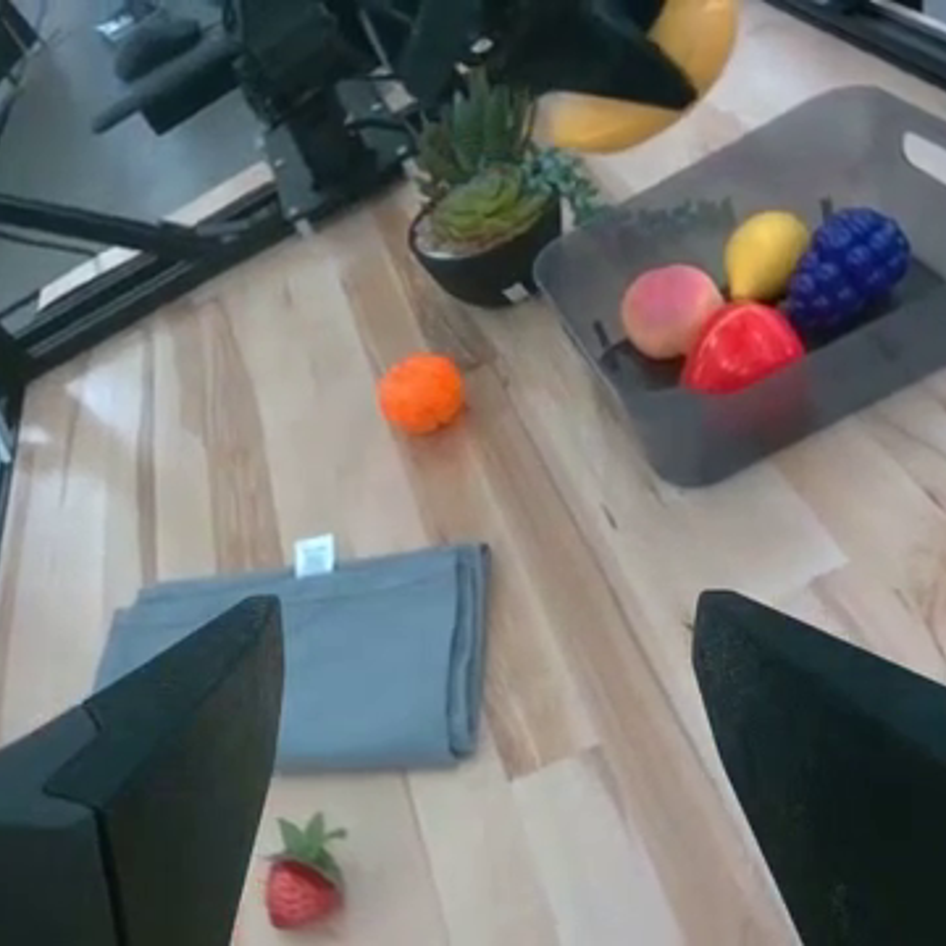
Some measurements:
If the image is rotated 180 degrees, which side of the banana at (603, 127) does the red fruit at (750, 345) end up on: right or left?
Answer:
Left.
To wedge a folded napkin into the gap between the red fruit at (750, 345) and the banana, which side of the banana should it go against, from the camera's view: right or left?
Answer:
Right.
